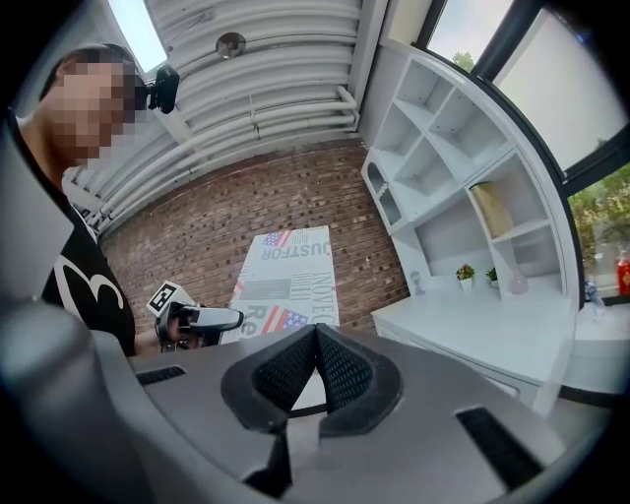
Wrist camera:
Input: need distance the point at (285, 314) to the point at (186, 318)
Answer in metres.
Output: 0.159 metres
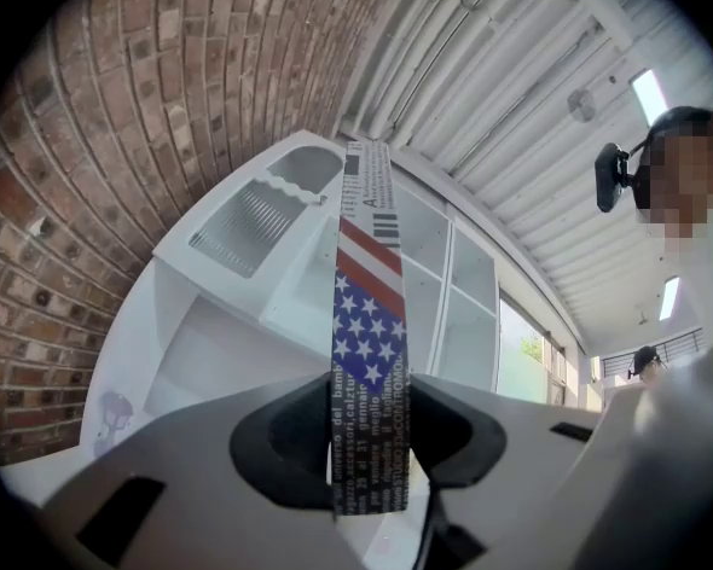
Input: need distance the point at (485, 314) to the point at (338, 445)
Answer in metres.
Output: 0.697 metres
